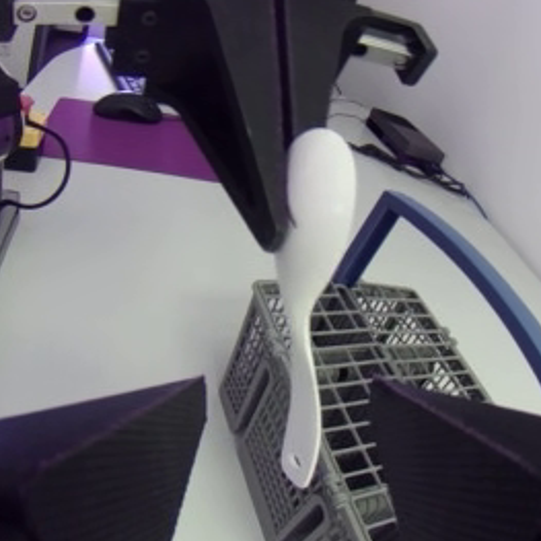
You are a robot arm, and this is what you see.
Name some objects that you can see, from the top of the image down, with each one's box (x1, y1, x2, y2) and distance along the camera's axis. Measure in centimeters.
- black computer mouse: [95, 93, 163, 123]; 74.3 cm
- purple mat: [41, 99, 218, 181]; 71.8 cm
- black power adapter: [366, 109, 444, 177]; 106.3 cm

